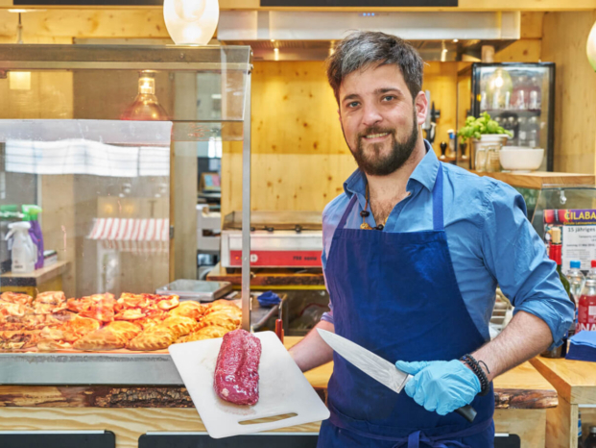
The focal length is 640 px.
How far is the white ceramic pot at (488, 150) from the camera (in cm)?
362.3
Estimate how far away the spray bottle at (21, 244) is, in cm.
210.9
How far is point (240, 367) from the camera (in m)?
1.636
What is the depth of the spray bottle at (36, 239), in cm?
213.7
